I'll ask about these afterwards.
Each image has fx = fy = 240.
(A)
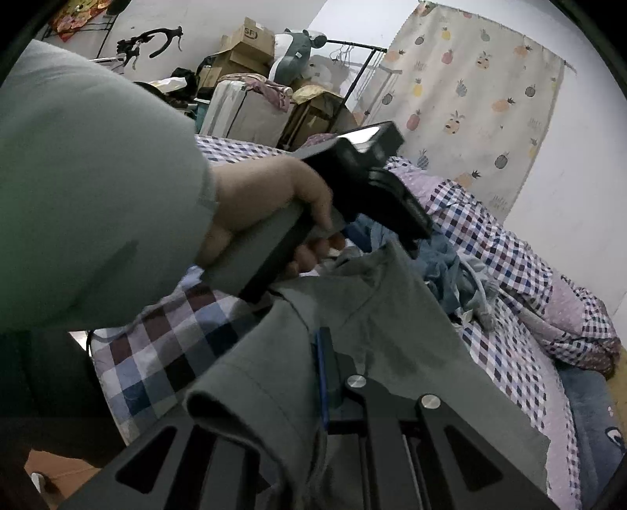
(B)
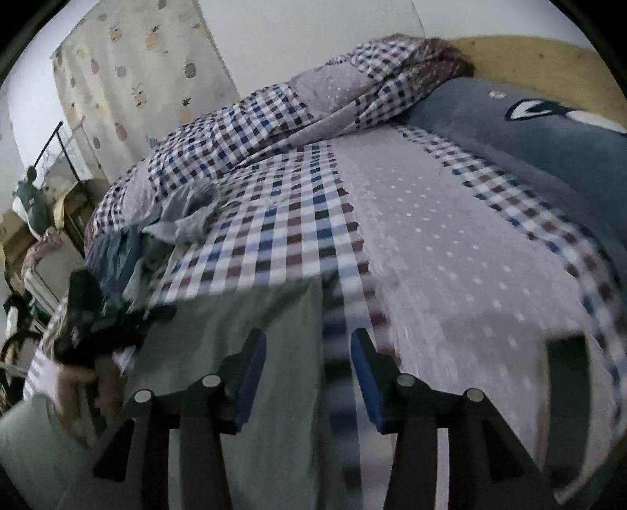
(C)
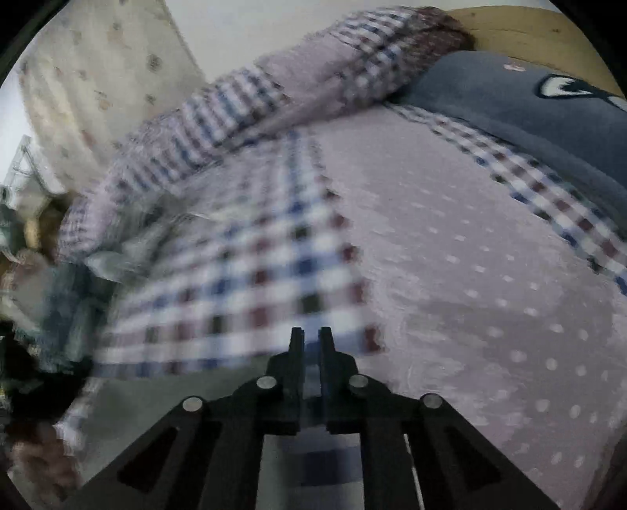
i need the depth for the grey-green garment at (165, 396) Around 16.3 cm
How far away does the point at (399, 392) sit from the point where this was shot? Around 13.8 cm
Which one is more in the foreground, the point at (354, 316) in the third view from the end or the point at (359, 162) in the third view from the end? The point at (359, 162) in the third view from the end
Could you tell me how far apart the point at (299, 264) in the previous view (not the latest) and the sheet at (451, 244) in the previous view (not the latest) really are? Around 21.8 cm
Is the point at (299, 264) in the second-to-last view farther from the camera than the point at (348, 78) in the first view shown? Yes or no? No
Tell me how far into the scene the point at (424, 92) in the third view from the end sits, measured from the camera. Around 106.8 cm
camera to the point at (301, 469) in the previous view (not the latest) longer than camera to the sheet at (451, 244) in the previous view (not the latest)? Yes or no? No
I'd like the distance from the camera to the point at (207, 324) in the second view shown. Around 27.2 cm
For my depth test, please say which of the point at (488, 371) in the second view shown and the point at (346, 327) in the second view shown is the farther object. The point at (346, 327) in the second view shown
